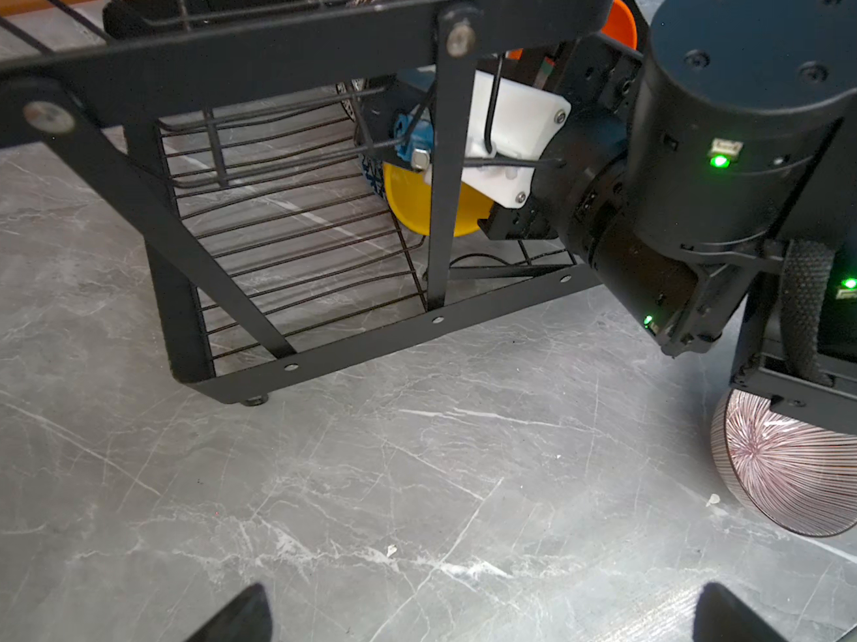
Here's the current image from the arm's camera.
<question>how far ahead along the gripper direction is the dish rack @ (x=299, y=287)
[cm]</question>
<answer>About 26.4 cm along the axis.</answer>
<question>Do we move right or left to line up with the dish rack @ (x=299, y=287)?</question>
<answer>Looks like left.</answer>
